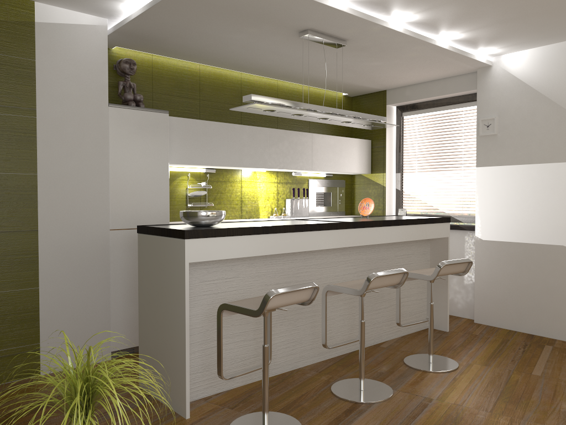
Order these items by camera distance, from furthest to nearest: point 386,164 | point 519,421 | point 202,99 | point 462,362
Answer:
point 386,164 → point 202,99 → point 462,362 → point 519,421

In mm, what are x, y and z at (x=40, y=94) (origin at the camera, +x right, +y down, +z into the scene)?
(-1785, -869, 3611)

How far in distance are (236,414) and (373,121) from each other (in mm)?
2646

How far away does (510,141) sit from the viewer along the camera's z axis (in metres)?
4.87

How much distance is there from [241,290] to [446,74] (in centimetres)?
349

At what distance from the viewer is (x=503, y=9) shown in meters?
3.73

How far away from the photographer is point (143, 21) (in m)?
3.73

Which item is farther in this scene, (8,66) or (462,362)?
(462,362)

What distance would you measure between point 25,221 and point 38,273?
40cm

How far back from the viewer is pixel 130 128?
4072 mm

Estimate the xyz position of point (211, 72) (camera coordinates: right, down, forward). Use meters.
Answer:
(-0.75, -1.46, 5.11)

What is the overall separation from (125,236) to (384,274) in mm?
2179

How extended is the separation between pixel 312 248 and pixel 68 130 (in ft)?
6.75

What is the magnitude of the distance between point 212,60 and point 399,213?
288cm

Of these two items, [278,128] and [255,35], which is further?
[278,128]

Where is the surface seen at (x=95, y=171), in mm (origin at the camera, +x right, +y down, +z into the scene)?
(-1487, -322, 3885)

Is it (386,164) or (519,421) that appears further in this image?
(386,164)

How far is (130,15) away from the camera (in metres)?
3.72

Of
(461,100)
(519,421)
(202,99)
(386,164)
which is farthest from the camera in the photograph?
(386,164)

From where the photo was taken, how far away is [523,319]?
4.82 meters

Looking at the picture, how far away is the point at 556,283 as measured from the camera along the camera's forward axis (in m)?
4.58

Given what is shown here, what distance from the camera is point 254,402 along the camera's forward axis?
125 inches

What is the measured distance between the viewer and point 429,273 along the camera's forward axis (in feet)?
12.5
